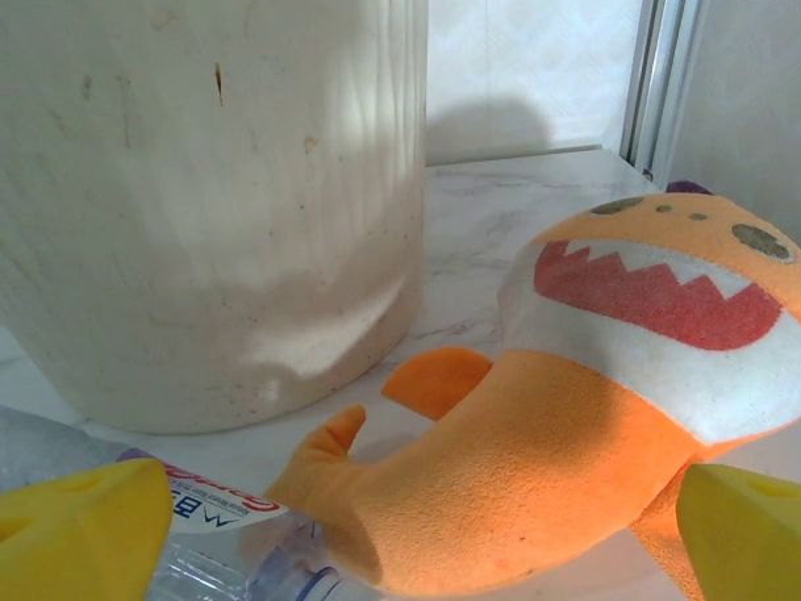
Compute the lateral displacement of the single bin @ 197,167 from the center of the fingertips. For the single bin @ 197,167: 7.2 centimeters to the left.
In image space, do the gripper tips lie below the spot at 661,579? No.
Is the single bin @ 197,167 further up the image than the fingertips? Yes.
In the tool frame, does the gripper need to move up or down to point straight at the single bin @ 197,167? To aim directly at the single bin @ 197,167, the end effector must shift, in its own frame, up.
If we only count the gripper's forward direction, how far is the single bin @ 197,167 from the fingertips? Close to 9.3 centimeters.
